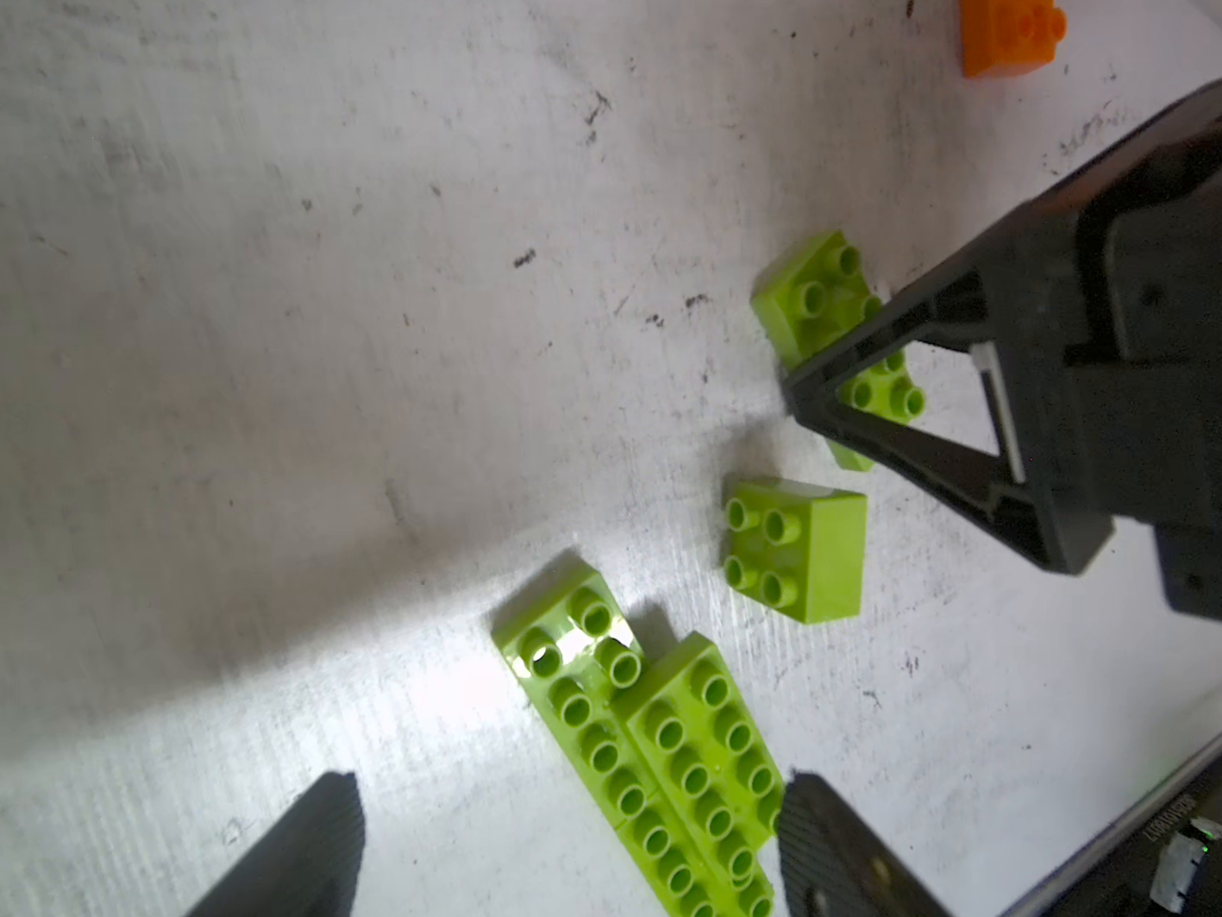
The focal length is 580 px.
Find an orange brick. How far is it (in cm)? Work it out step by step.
Pixel: (1009, 13)
Edges: (960, 19), (1066, 18)
Size in the image = sqrt((1066 - 960)^2 + (19 - 18)^2) = 106 px
Actual size ≈ 3.3 cm
Depth = focal length * actual size / size in the image = 580 * 3.3 / 106 = 18.1 cm
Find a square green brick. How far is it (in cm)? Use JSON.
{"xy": [798, 551], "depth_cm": 15.0}
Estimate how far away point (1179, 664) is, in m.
0.294
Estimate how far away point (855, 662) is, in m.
0.202
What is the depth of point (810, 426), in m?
0.170
